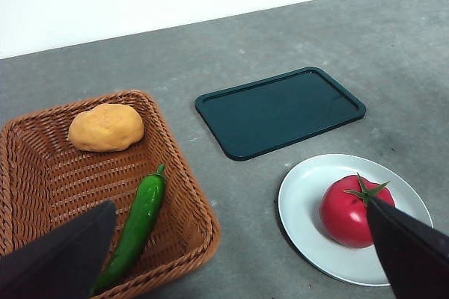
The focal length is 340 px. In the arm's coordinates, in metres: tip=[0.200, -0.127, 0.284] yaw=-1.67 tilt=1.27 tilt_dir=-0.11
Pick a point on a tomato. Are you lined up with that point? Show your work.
Tomato: pixel (346, 212)
Where the gripper would land, going straight down: below the image
Gap right in the image: about 0.114 m
Gap up in the image: about 0.154 m
Image right, in the arm's axes = (cos(yaw), sin(yaw)) = (cos(-1.67), sin(-1.67)) = (-0.099, -0.995)
Image up, in the arm's axes = (-sin(yaw), cos(yaw)) = (0.995, -0.099)
Move = gap right * image right + gap up * image up = 0.114 * (-0.099, -0.995) + 0.154 * (0.995, -0.099) = (0.142, -0.129) m
Goal = tip + move = (0.200, -0.127) + (0.142, -0.129) = (0.342, -0.256) m
Distance to move = sqrt(0.142^2 + (-0.129)^2) = 0.192 m
Lined up (within 0.02 m)? 0.192 >= 0.02, so no
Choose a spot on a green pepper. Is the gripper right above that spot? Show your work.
Green pepper: pixel (138, 222)
Where the gripper would land, going straight down: below the image
Gap right in the image: about -0.110 m
Gap up in the image: about 0.150 m
Image right, in the arm's axes = (cos(yaw), sin(yaw)) = (cos(-1.67), sin(-1.67)) = (-0.099, -0.995)
Image up, in the arm's axes = (-sin(yaw), cos(yaw)) = (0.995, -0.099)
Move = gap right * image right + gap up * image up = -0.110 * (-0.099, -0.995) + 0.150 * (0.995, -0.099) = (0.160, 0.095) m
Goal = tip + move = (0.200, -0.127) + (0.160, 0.095) = (0.360, -0.032) m
Distance to move = sqrt(0.160^2 + 0.095^2) = 0.186 m
Lined up (within 0.02 m)? 0.186 >= 0.02, so no
